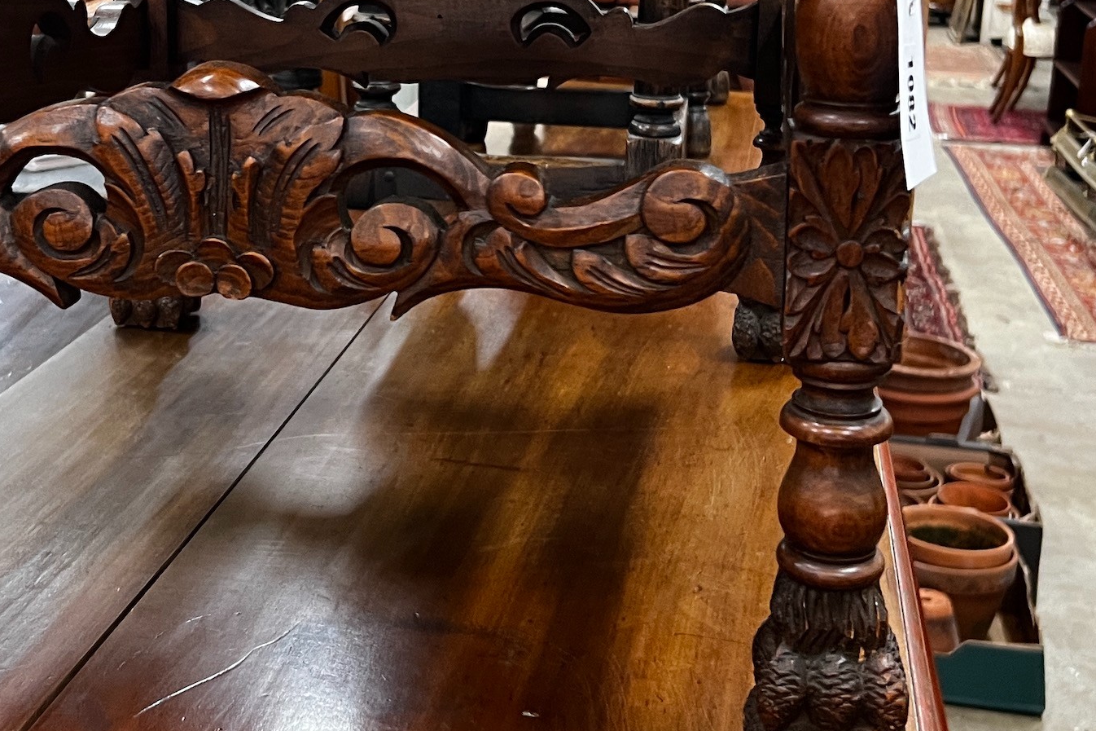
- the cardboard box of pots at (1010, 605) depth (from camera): 3.08 m.
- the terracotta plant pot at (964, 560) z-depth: 2.95 m.
